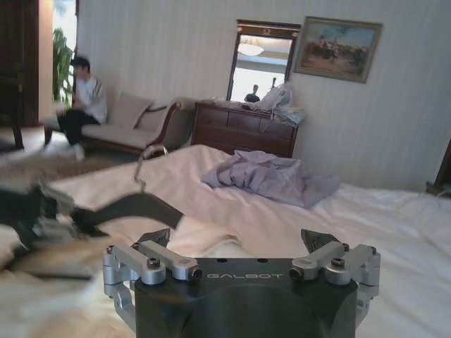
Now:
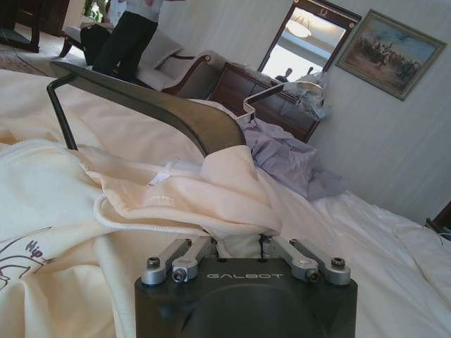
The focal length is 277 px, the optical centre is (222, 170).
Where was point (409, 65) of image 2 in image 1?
[357, 51]
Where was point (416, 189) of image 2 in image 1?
[409, 157]
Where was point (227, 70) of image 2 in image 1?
[199, 109]
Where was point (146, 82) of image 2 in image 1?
[130, 144]
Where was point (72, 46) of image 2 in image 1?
[53, 132]
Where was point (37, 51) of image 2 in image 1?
[23, 148]
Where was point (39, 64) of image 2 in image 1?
[29, 159]
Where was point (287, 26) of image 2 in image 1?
[239, 50]
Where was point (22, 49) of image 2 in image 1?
[8, 151]
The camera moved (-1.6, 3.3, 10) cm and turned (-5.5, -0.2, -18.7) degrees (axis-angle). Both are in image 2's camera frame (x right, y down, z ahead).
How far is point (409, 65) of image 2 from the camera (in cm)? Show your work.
Same point in image 1: (357, 51)
Lens distortion: small
Corrected for the turn = (357, 51) rotated by (5.5, 0.2, 18.7) degrees = (400, 71)
Shift in x = 400 - 409 = -9 px, too small to triangulate
Depth ≈ 275.8 cm
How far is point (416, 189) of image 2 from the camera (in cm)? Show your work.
Same point in image 1: (409, 157)
Lens distortion: small
Corrected for the turn = (409, 157) rotated by (5.5, 0.2, 18.7) degrees = (409, 192)
Shift in x = 409 - 416 = -7 px, too small to triangulate
Depth ≈ 292.6 cm
